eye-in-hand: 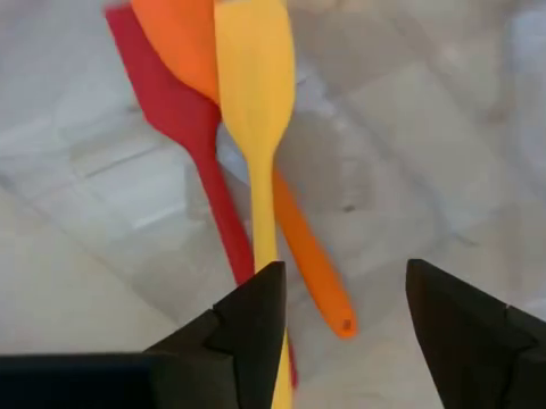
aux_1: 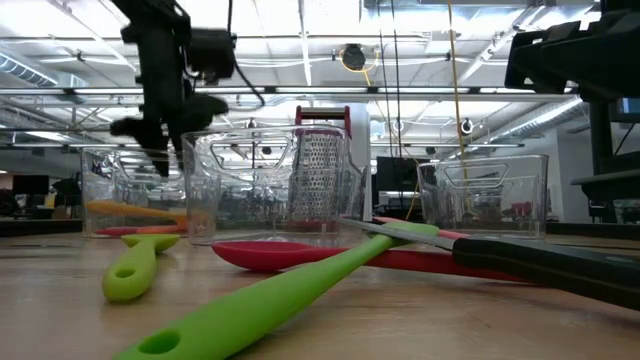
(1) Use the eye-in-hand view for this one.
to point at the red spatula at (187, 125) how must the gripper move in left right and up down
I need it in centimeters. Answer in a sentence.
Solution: Jog 6.7 cm to the left and 3.3 cm up.
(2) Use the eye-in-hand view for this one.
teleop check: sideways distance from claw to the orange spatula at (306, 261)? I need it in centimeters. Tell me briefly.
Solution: For the orange spatula at (306, 261): 1.2 cm to the left.
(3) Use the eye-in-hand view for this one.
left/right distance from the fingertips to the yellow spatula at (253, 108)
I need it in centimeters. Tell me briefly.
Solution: Estimate: 3.3 cm to the left.
